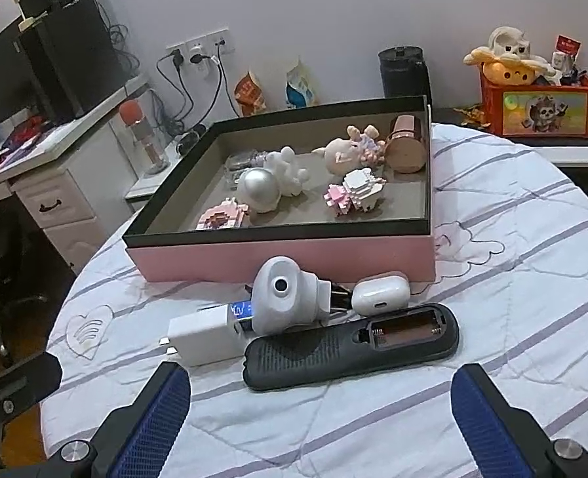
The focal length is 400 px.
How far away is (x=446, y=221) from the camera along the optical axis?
344mm

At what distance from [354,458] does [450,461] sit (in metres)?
0.056

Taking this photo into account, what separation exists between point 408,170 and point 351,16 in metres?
0.927

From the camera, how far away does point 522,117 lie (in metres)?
0.938

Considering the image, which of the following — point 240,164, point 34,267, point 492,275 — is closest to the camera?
point 492,275

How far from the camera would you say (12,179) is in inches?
42.94

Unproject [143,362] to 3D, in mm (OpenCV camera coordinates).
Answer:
(-129, 103, 315)

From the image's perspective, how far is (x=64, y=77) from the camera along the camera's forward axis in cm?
105.4

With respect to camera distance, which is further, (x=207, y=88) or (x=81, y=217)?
(x=207, y=88)

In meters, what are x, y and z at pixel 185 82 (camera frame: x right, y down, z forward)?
(-0.398, -0.568, 1.359)

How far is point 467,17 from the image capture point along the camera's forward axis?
3.305 feet

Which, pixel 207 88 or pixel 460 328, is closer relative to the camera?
pixel 460 328

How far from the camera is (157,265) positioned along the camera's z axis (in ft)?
1.234

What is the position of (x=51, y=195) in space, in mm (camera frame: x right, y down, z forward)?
(-757, -146, 1096)

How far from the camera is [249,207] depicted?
40.8cm

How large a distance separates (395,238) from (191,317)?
0.527 feet

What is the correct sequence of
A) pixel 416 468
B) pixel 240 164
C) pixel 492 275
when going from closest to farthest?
1. pixel 416 468
2. pixel 492 275
3. pixel 240 164

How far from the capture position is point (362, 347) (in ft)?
0.847

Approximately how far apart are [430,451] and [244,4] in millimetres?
1313

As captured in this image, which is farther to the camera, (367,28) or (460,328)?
(367,28)

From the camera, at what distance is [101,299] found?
397 millimetres

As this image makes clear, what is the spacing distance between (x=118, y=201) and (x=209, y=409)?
1.130 meters

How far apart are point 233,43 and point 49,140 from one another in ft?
2.196
